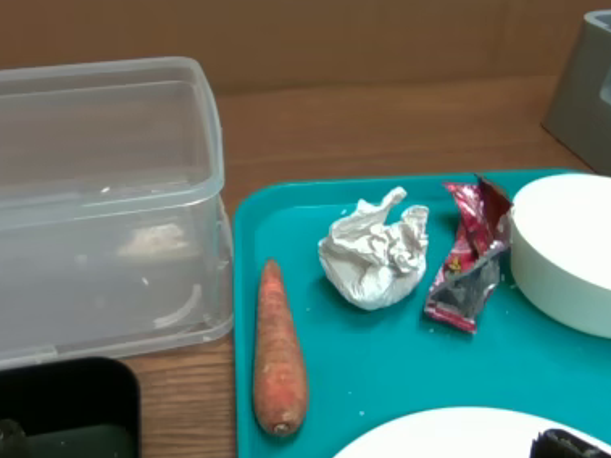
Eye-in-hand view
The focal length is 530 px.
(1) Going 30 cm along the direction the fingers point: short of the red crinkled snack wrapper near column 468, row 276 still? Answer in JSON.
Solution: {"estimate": false}
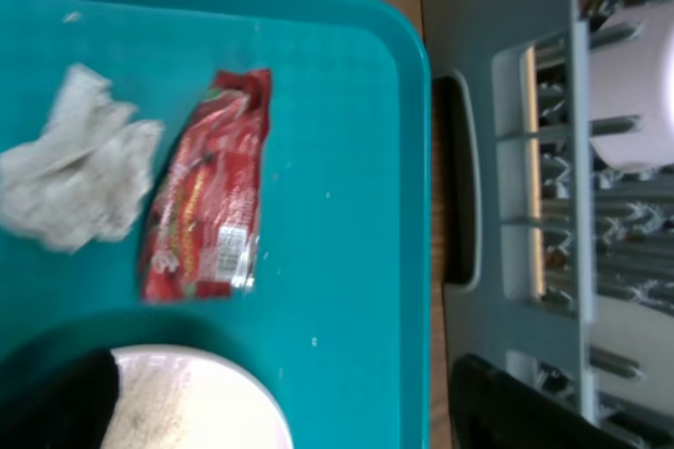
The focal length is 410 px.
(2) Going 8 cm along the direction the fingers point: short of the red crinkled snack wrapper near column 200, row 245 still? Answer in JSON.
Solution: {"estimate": true}
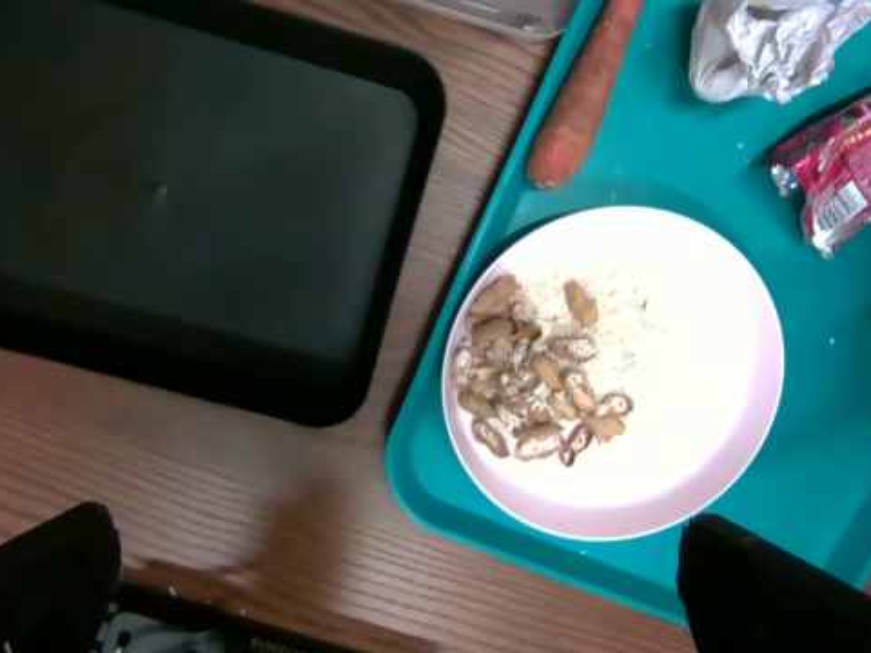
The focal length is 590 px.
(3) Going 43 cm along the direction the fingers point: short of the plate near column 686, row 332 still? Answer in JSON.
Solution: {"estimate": false}
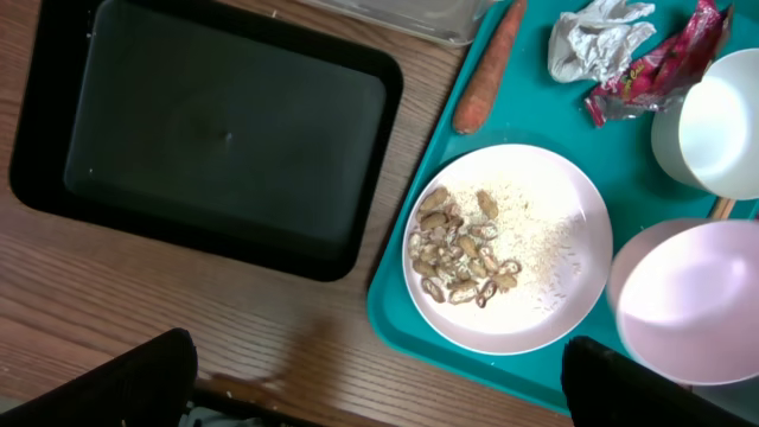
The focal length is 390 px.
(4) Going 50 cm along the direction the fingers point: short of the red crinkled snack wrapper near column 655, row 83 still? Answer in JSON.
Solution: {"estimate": false}
